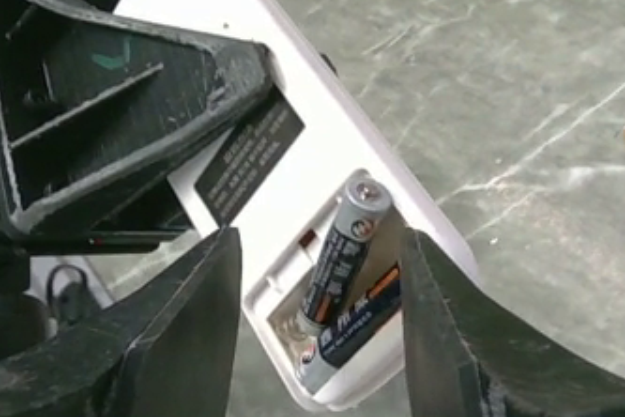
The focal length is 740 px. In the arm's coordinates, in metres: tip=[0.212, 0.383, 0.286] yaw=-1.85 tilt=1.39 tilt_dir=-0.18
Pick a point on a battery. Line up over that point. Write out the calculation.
Battery: at (365, 205)
Spot straight below the gripper: (338, 260)
Error right in the image ≈ 0.009 m
Error up in the image ≈ 0.008 m
Image right, in the arm's axes = (cos(yaw), sin(yaw)) = (cos(-1.85), sin(-1.85)) = (-0.276, -0.961)
Image up, in the arm's axes = (-sin(yaw), cos(yaw)) = (0.961, -0.276)
Move = error right * image right + error up * image up = 0.009 * (-0.276, -0.961) + 0.008 * (0.961, -0.276) = (0.005, -0.011) m
New position = tip + move = (0.212, 0.383) + (0.005, -0.011) = (0.217, 0.372) m
Distance to move = sqrt(0.005^2 + (-0.011)^2) = 0.012 m
Lined up before the move (within 0.02 m)? 0.012 < 0.02, so yes
